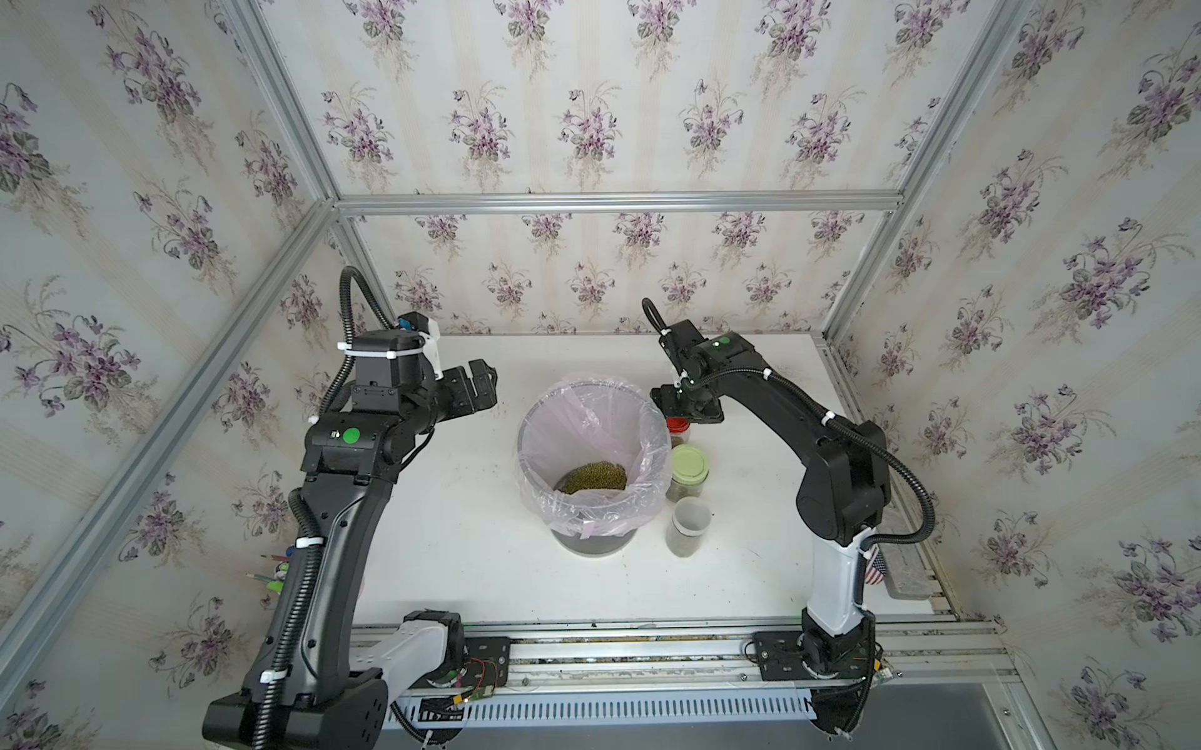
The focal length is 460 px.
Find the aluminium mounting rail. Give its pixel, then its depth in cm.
(580, 655), 76.3 cm
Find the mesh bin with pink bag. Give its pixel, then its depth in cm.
(593, 462), 95.2 cm
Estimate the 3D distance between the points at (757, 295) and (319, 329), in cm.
103.0
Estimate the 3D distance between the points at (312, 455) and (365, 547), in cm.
9.9
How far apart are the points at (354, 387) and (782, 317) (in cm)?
110.0
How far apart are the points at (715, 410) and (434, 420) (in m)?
0.486
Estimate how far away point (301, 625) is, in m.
0.369
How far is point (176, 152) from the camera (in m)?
0.625
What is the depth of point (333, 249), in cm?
99.0
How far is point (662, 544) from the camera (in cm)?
88.1
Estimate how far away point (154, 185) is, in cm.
59.5
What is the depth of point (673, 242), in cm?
108.5
